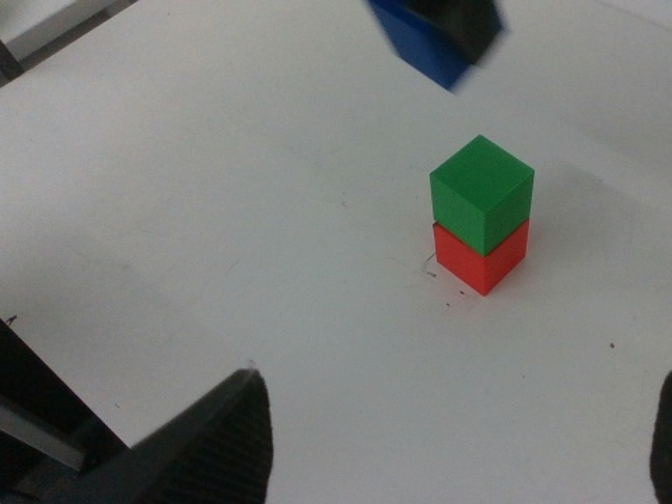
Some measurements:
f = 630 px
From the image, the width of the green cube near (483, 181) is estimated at 2.7 in.
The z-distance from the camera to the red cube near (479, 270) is 18.1 in.
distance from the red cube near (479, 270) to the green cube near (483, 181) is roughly 3.0 in
